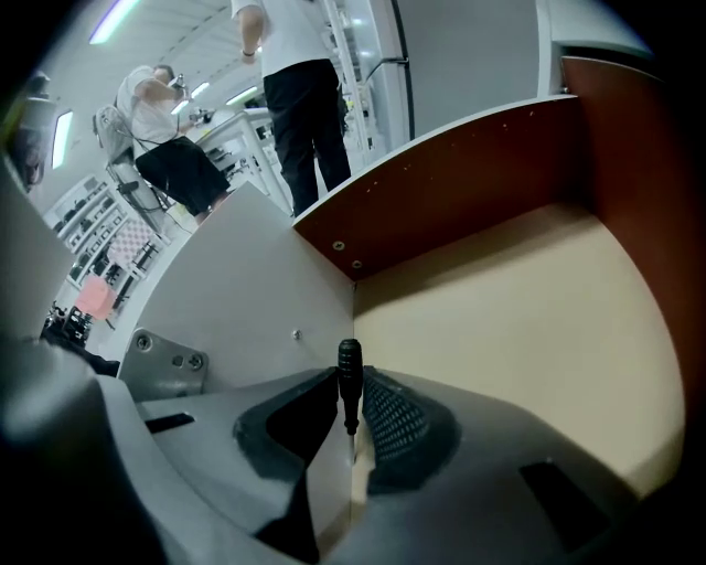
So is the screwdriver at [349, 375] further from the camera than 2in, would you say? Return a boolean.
true
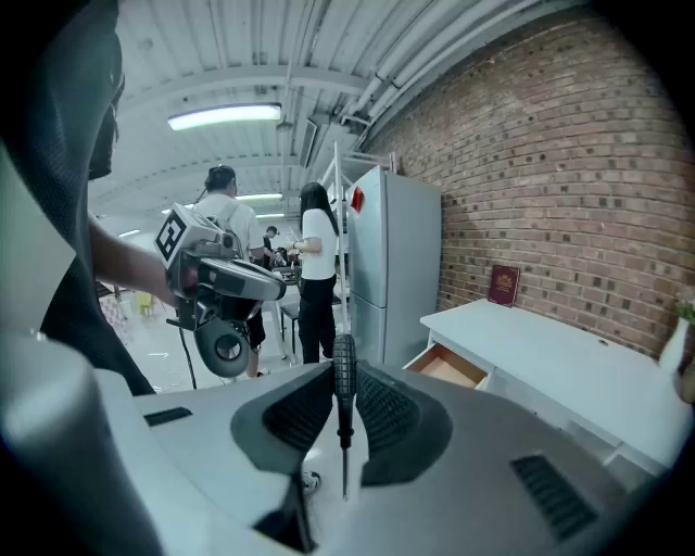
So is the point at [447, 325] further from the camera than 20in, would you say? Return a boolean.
true
